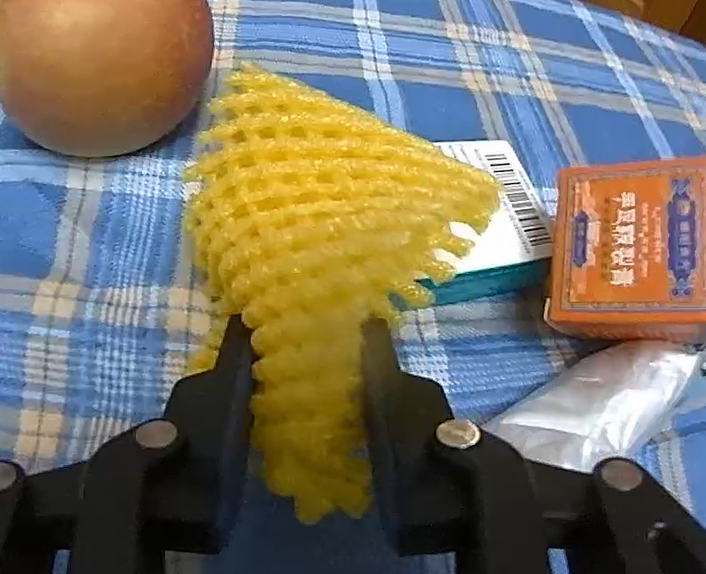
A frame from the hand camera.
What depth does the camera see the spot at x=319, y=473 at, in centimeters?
I'd estimate 10.3 cm.
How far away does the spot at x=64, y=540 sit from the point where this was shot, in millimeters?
Estimated at 69 mm.
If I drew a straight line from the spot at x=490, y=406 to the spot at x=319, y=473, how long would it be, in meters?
Roughly 0.063 m.
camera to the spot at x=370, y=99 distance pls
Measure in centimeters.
I'd estimate 19.9 cm.
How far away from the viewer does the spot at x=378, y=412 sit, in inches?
Somewhere near 3.7 in.
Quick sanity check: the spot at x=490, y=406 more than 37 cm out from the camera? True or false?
false
